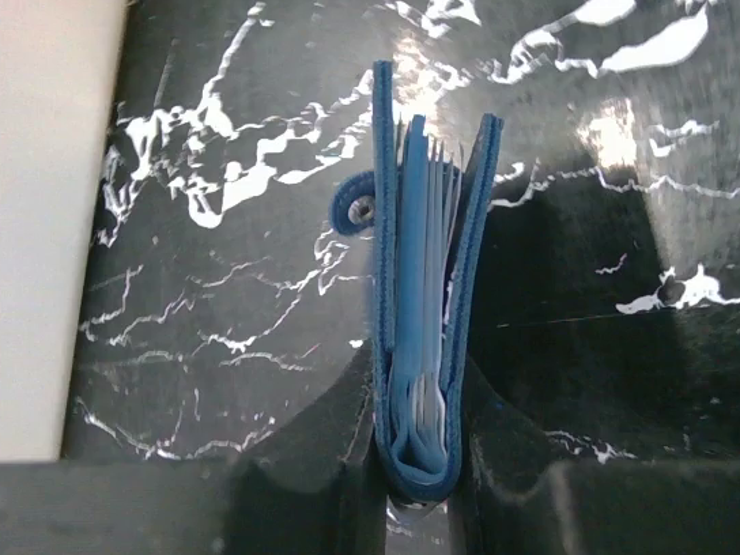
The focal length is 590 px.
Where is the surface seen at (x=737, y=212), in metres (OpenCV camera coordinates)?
(0.091, -0.016, 0.138)

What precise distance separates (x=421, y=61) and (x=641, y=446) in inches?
5.28

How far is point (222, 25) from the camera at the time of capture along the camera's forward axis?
24.1cm

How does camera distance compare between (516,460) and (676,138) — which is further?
(676,138)

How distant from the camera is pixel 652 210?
0.491ft

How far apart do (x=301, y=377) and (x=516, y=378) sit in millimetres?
89

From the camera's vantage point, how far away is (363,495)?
2.83 inches

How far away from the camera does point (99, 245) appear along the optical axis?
0.30m

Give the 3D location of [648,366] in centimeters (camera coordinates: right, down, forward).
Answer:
(7.6, 2.4, 15.3)

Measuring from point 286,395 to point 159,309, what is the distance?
0.272 feet

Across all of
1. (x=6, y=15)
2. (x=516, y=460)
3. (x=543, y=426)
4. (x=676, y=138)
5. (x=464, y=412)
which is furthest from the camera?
(x=6, y=15)

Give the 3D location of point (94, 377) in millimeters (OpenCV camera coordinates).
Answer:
(-141, 52, 316)

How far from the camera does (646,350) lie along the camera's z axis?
0.501 ft

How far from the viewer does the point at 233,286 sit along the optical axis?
0.814 feet

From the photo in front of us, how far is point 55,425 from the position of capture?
12.81 inches

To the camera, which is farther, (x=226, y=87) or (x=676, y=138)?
(x=226, y=87)

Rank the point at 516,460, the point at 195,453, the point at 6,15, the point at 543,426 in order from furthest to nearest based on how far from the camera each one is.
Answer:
the point at 195,453
the point at 6,15
the point at 543,426
the point at 516,460

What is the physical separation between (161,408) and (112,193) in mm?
105

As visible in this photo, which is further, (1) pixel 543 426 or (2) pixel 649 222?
(1) pixel 543 426

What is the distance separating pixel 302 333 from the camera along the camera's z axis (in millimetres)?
227

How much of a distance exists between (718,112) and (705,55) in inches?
0.58

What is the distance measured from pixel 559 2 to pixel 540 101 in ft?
0.09

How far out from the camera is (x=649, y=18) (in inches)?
5.78
